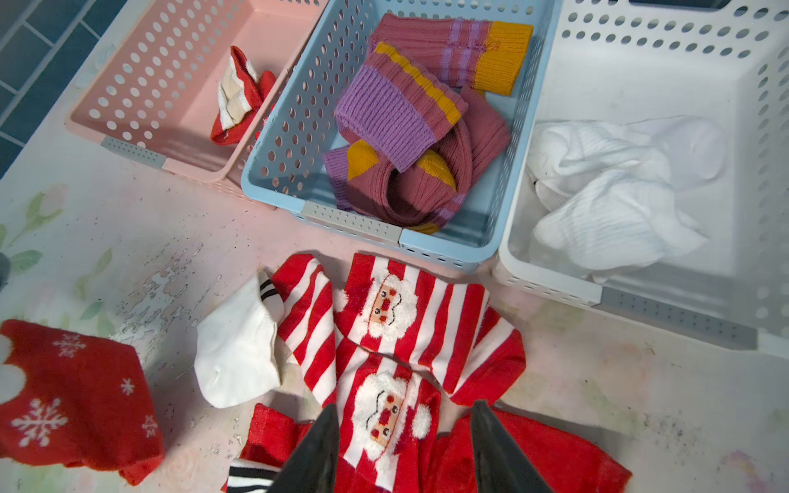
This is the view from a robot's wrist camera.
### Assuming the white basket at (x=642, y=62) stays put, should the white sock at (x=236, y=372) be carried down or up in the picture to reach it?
up

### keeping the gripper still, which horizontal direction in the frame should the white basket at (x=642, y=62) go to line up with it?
left

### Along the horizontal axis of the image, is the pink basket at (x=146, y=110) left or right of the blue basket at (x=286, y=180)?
left

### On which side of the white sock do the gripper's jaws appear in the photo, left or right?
right

